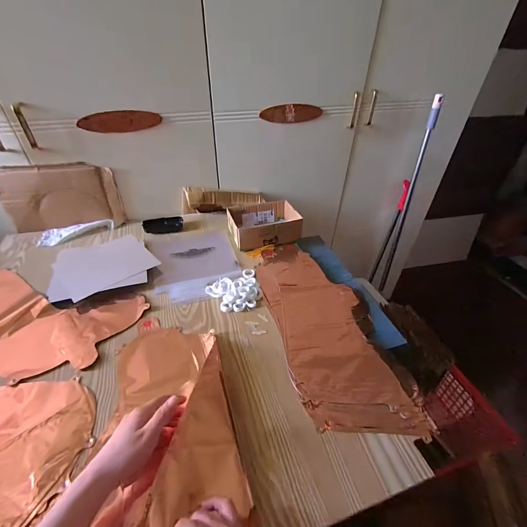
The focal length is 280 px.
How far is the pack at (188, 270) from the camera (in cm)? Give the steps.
Opposite edges: (154, 283), (241, 269)
Actual size ≈ 22.1 cm
Size in pixels = √((241 - 154)² + (283 - 269)²) = 88 px
Depth = focal length × actual size / size in pixels = 280 × 22.1 / 88 = 70.3 cm
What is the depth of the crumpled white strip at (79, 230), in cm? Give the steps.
Opposite edges: (37, 240), (114, 226)
Actual size ≈ 21.3 cm
Size in pixels = √((114 - 37)² + (240 - 226)²) = 78 px
Depth = focal length × actual size / size in pixels = 280 × 21.3 / 78 = 76.5 cm
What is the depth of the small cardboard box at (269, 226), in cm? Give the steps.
Opposite edges: (229, 230), (302, 218)
Actual size ≈ 20.8 cm
Size in pixels = √((302 - 229)² + (230 - 218)²) = 74 px
Depth = focal length × actual size / size in pixels = 280 × 20.8 / 74 = 78.7 cm
